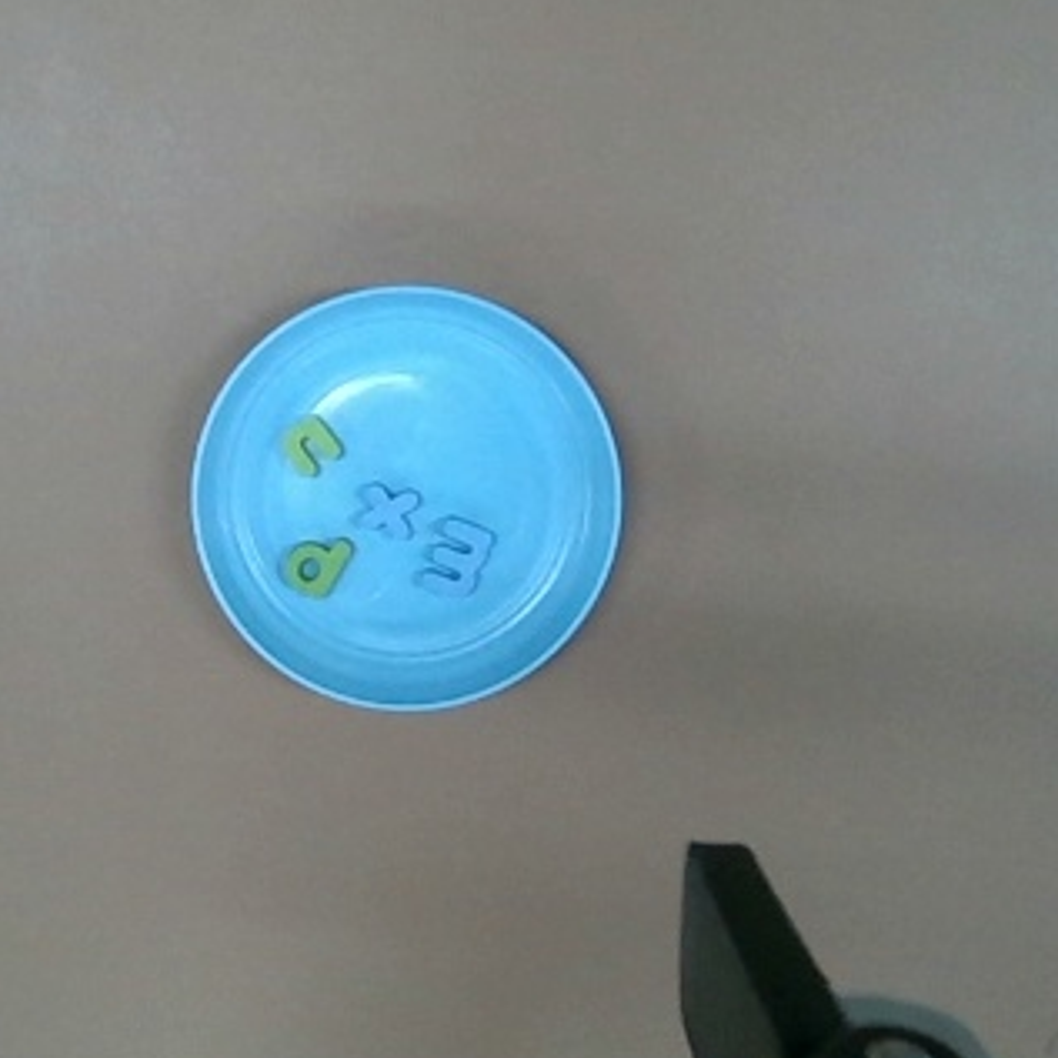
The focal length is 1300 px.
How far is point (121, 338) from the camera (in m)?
0.62
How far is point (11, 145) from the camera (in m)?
0.61
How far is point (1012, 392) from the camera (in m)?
0.62
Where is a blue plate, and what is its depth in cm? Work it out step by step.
Position in the image: (555, 402)
Opposite edges: (191, 500), (622, 500)
Span in the image = 622 − 191 = 431 px
Actual span ≈ 20.1 cm
Depth = focal length × actual span / span in the image = 1300 × 20.1 / 431 = 60.6 cm
